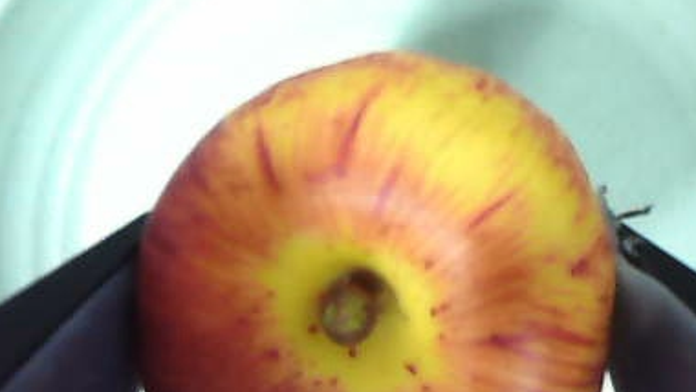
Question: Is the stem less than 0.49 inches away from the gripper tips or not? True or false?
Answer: False

